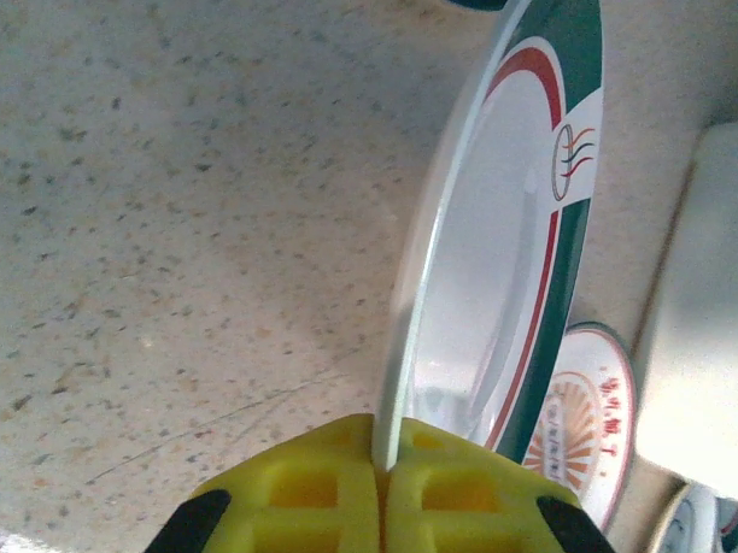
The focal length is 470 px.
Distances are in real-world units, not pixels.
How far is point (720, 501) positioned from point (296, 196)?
2.072ft

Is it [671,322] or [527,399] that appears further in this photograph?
[671,322]

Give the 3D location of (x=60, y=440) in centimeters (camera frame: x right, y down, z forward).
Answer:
(-8.6, 4.6, 13.2)

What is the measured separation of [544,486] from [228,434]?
0.125 meters

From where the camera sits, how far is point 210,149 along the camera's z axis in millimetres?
147

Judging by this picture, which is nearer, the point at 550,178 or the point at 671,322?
the point at 550,178

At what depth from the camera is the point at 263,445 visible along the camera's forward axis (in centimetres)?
17.1

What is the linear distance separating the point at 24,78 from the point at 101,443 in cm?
10.2

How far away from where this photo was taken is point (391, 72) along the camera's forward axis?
0.604 feet

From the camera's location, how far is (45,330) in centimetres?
12.6

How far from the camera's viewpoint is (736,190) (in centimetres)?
34.0

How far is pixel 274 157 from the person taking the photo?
0.523ft

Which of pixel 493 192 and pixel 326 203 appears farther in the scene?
pixel 326 203

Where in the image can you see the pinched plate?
(509, 260)

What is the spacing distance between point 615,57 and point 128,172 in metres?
0.289

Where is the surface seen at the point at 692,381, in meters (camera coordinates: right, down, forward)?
(0.217, 0.070, 0.309)

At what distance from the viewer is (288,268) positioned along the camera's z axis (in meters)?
0.168

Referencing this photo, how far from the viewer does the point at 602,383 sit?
1.015ft
